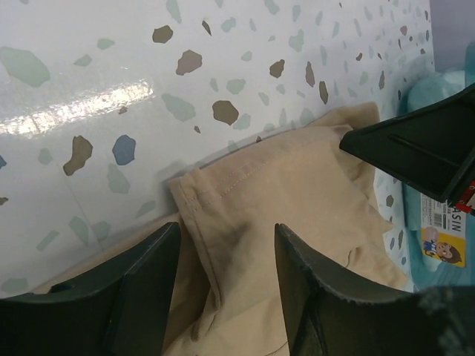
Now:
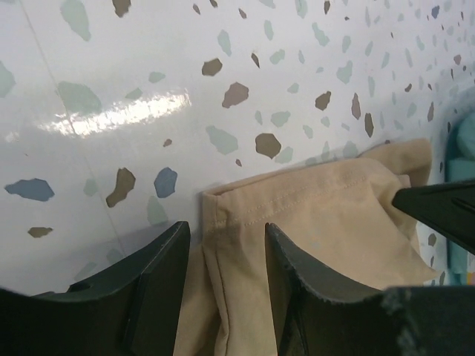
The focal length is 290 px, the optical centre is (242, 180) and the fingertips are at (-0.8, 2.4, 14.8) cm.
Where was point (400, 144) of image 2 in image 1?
[351, 108]
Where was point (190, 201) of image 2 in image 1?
[151, 168]
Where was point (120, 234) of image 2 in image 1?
[82, 203]
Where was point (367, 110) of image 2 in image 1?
[320, 78]
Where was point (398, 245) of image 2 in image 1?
[357, 201]
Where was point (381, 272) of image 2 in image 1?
[344, 228]
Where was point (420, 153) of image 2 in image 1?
[370, 117]
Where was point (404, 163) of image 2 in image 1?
[357, 126]
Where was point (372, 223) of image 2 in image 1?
[332, 182]
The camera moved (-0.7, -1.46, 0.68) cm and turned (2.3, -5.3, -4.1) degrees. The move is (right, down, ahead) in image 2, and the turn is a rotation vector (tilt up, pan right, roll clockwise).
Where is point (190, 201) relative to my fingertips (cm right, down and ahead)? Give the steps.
In image 1: (151, 168)
Lens distortion: small
With the camera's turn undone = (151, 168) rotated by (-2.3, 5.3, 4.1) degrees = (180, 174)
Parallax in y = 174 - 201 = -27 px
Pixels from centre = 174 - 180 = -6 px
Depth = (focal length * move down - pixels from centre * move ahead) / parallax = (290 * (-1.46) - (-6) * 0.68) / (-27) = (-423.4 - (-4.08)) / (-27) = -419.32 / (-27) = 15.5 cm
Right of the camera = (x - centre x) * depth / focal length = (190 - 242) * 15.5 / 290 = -2.8 cm
Down from the camera = (y - centre y) * depth / focal length = (201 - 180) * 15.5 / 290 = 1.1 cm
Offset = (right, down, depth) - fingertips = (-2.8, 1.1, 15.5) - (-0.8, 2.4, 14.8) = (-2.0, -1.3, 0.7) cm
Between the fingers? maybe
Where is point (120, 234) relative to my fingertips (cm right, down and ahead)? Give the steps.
In image 1: (82, 203)
Lens distortion: small
With the camera's turn undone = (82, 203) rotated by (-2.3, 5.3, 4.1) degrees = (113, 203)
Parallax in y = 203 - 234 = -31 px
Pixels from centre = 203 - 180 = 23 px
Depth = (focal length * move down - pixels from centre * move ahead) / parallax = (290 * (-1.46) - 23 * 0.68) / (-31) = (-423.4 - 15.64) / (-31) = -439.04 / (-31) = 14.2 cm
Right of the camera = (x - centre x) * depth / focal length = (120 - 242) * 14.2 / 290 = -6.0 cm
Down from the camera = (y - centre y) * depth / focal length = (234 - 180) * 14.2 / 290 = 2.6 cm
Offset = (right, down, depth) - fingertips = (-6.0, 2.6, 14.2) - (-0.8, 2.4, 14.8) = (-5.2, 0.2, -0.6) cm
Between the fingers? no
